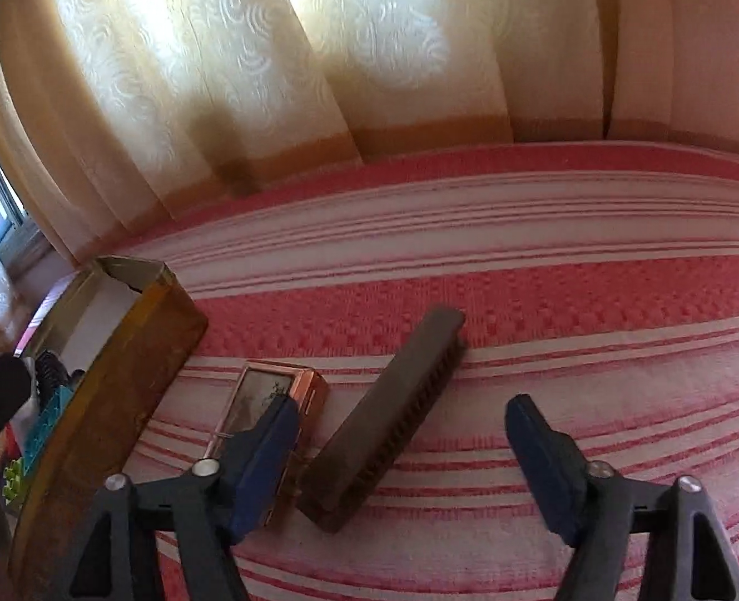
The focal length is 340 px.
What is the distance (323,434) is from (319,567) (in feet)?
0.192

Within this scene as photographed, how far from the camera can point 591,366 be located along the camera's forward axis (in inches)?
4.90

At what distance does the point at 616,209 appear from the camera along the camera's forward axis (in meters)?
0.190

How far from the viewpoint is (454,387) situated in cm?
13.9

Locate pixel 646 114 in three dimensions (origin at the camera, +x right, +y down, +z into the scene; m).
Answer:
(0.278, -0.196, 0.223)

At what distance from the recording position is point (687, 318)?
0.120 m

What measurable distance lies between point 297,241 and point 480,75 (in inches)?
8.41

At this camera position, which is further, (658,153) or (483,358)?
(658,153)

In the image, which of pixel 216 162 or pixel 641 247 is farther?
pixel 216 162

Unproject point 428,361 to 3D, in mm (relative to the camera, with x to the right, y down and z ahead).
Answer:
(22, 23, 123)

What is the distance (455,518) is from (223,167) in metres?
0.397

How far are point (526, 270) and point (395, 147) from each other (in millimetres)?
204

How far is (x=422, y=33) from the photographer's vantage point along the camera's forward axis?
21.7cm

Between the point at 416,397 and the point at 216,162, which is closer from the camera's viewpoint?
the point at 416,397

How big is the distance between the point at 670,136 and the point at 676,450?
35.2 centimetres

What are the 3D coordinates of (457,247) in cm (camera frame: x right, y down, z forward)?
(5.4, -3.2, 20.2)

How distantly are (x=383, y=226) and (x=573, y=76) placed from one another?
23.4 centimetres

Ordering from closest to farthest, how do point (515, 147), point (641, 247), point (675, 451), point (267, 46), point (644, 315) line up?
point (675, 451)
point (644, 315)
point (641, 247)
point (267, 46)
point (515, 147)

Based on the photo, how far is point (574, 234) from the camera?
0.184m

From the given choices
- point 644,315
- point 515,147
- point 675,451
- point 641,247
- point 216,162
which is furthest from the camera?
point 216,162

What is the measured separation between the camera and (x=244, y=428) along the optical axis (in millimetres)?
131

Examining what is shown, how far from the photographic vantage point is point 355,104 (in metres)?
0.285

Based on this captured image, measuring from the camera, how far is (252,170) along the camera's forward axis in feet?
1.135
